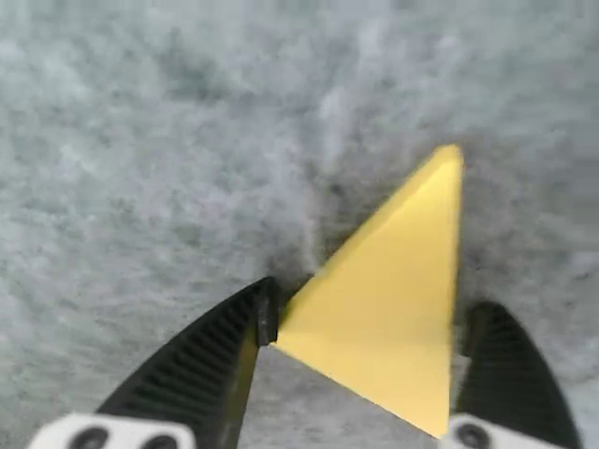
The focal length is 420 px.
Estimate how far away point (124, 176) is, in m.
0.108
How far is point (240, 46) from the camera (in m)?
0.090
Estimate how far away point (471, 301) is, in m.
0.113
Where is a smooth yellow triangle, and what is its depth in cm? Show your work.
Location: (369, 322)
Endpoints: (307, 284), (454, 292)
Size in pixels = √((454 - 307)² + (292 - 284)²) = 147 px
Real size ≈ 3.8 cm
Distance from the camera = focal length · real size / size in pixels = 420 · 3.8 / 147 = 10.9 cm
